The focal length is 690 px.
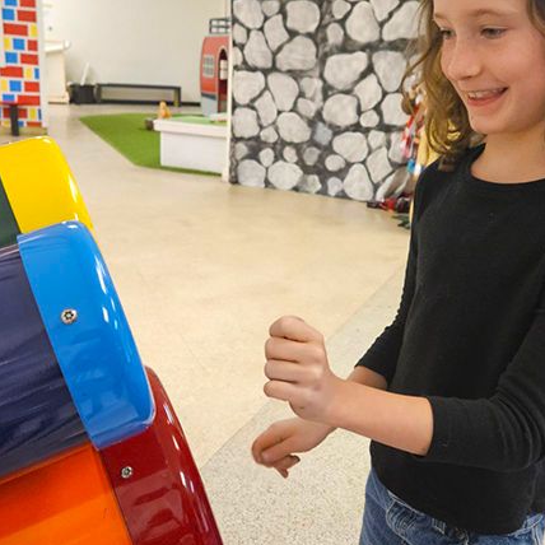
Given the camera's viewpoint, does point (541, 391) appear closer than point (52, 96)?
Yes

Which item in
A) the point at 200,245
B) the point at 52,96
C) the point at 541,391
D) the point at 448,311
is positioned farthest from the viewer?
the point at 52,96

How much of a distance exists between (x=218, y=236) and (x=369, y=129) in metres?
1.41

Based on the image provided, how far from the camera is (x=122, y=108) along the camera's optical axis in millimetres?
11094

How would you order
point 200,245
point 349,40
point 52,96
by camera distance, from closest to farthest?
point 200,245, point 349,40, point 52,96

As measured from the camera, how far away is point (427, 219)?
2.51ft

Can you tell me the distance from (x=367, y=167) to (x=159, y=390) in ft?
12.8

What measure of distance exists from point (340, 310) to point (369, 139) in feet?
6.69

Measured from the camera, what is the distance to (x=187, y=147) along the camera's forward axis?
5.33 m

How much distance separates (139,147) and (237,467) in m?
5.26

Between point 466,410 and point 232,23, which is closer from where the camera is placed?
point 466,410

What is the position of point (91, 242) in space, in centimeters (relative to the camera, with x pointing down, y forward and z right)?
(-2, 46, -12)

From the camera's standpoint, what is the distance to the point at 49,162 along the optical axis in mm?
676

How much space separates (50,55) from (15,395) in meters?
11.2

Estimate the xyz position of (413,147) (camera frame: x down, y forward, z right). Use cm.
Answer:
(-71, 393, 80)

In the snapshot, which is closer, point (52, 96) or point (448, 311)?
point (448, 311)

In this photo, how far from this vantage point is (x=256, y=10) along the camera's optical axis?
4392 millimetres

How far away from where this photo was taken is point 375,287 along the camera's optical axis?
2.80 meters

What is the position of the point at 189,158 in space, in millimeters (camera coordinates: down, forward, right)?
(-879, 5343, -643)

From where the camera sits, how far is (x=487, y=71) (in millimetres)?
611

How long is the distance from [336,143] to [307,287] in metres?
1.92

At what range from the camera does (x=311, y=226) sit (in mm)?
3733

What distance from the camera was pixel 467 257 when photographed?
2.21 ft
